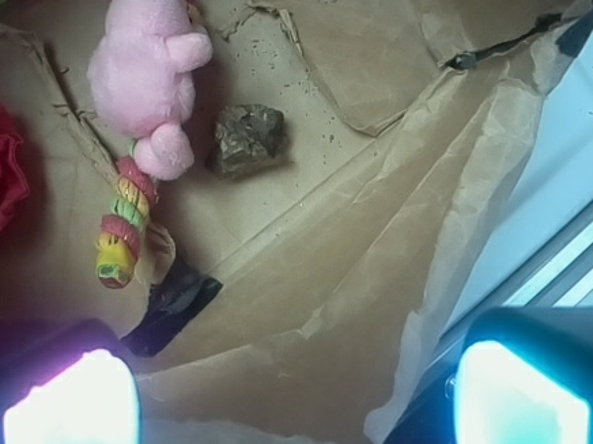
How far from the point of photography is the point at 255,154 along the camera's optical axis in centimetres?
19.7

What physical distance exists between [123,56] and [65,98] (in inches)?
2.55

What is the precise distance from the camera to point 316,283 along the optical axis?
185 millimetres

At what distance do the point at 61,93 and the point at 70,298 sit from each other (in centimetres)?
9.8

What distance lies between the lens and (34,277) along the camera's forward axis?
208 millimetres

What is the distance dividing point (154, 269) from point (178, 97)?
0.240ft

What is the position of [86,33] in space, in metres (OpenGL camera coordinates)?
(-0.102, 0.091, -0.206)

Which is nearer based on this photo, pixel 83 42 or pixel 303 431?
pixel 303 431

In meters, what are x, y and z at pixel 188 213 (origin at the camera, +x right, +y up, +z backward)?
(-0.053, 0.004, -0.218)

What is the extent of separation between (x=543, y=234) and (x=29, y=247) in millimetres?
258

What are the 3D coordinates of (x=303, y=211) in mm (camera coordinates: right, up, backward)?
(4, 5, -225)

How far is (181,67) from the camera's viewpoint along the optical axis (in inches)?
6.50

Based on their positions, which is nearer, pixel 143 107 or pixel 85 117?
pixel 143 107

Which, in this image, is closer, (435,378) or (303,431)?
(303,431)

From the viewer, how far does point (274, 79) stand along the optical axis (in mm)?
224

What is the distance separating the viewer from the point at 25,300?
0.209 m

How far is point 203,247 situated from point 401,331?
0.140 meters

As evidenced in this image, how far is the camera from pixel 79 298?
210 millimetres

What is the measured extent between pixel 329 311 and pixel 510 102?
9.0 cm

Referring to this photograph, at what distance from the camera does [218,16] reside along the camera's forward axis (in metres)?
0.216

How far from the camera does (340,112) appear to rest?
0.220 metres

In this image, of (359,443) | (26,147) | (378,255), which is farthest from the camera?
(26,147)

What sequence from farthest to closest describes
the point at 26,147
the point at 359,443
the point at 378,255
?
the point at 26,147, the point at 378,255, the point at 359,443
